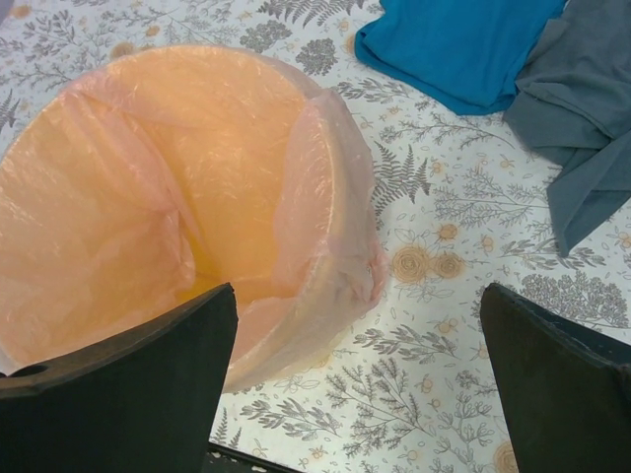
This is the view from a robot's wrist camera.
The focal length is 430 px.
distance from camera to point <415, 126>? 0.517 metres
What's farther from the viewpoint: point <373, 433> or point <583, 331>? Point <373, 433>
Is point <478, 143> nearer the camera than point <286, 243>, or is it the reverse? Point <286, 243>
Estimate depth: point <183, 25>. 0.657 metres
